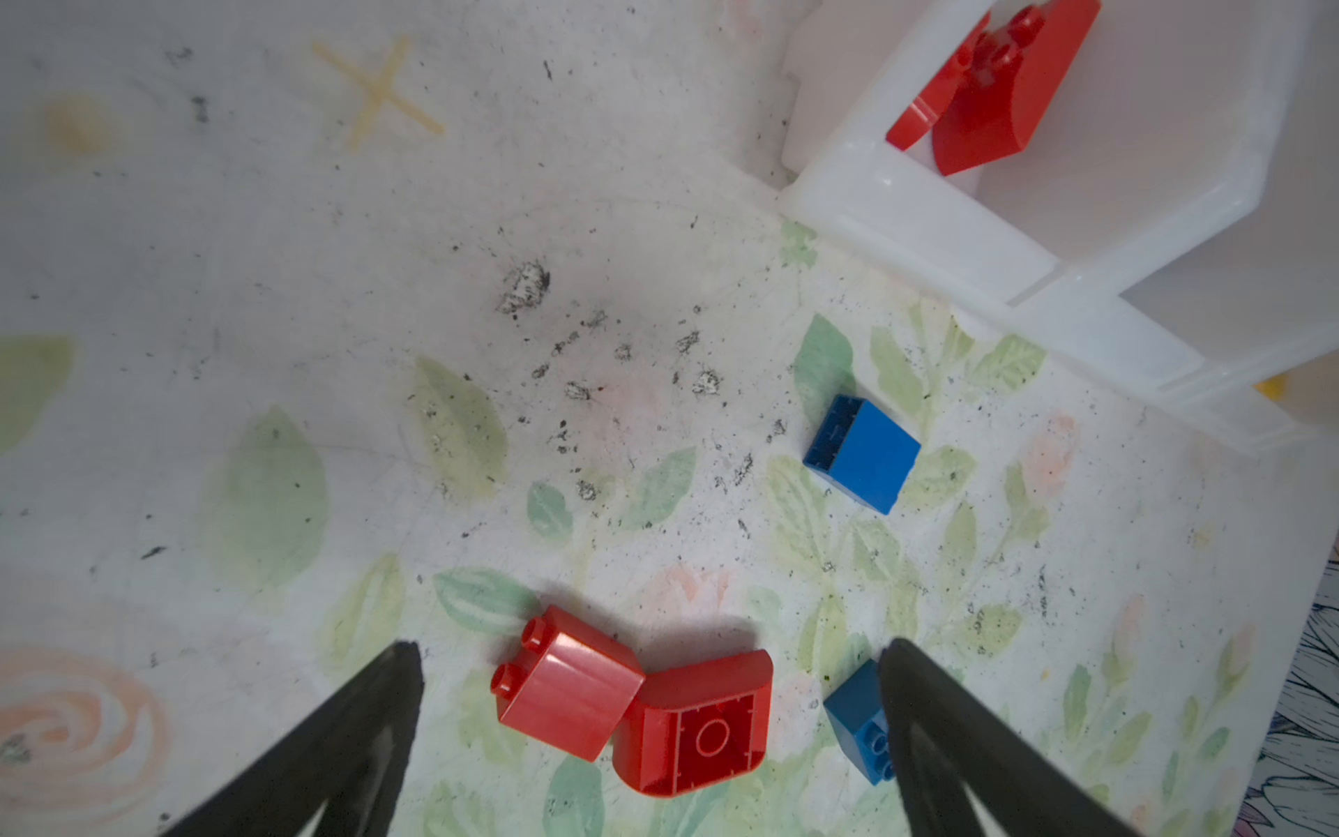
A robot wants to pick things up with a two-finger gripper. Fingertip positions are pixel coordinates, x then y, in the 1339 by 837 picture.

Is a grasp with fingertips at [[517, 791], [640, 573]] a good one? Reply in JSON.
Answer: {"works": true}

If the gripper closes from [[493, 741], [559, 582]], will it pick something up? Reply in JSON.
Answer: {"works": true}

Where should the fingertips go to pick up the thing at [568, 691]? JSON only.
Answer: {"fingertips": [[515, 749], [609, 598]]}

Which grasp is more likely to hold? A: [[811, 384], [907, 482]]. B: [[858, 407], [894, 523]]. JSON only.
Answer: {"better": "A", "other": "finger_hits_object"}

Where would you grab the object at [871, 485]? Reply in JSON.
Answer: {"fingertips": [[779, 409], [918, 489]]}

